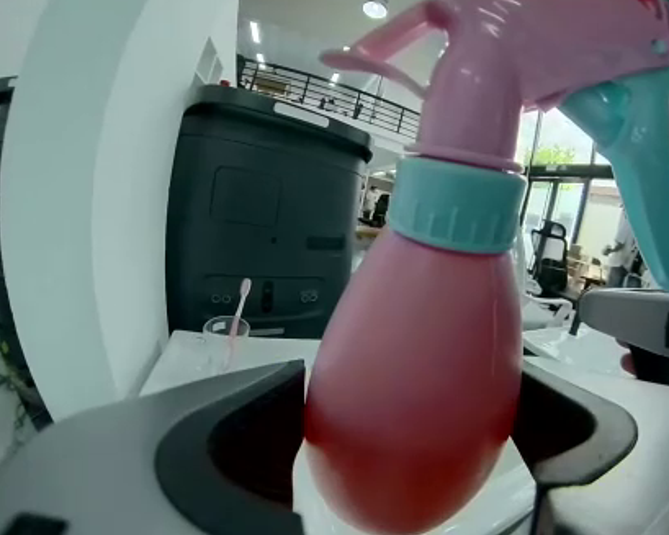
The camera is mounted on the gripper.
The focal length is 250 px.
Need the closer of the surface at (597, 247) and the surface at (236, 221) to the camera. Answer: surface at (236, 221)
I want to know how far the surface at (265, 174) is from the camera. In centimetres, please. Number only. Answer: 58.5
Distance of the surface at (314, 233) relative to the surface at (247, 305)? In centimetres, please. Number only. Answer: 26.0
dist the surface at (321, 123) to the surface at (211, 161)? In centimetres, please. Number only. Answer: 26.5
What's the range from the camera to the surface at (321, 123)? In centimetres, please. Number only. Answer: 53.4
